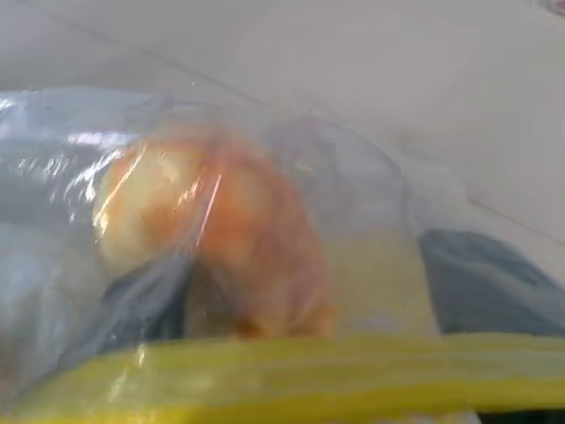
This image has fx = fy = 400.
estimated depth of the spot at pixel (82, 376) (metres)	0.073
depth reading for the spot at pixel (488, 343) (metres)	0.084
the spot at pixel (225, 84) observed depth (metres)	0.242
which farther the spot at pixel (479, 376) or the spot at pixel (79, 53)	spot at pixel (79, 53)
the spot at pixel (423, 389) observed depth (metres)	0.072
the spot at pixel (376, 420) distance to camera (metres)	0.069
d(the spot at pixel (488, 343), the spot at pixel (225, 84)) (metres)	0.204
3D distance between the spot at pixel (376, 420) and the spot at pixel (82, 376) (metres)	0.054
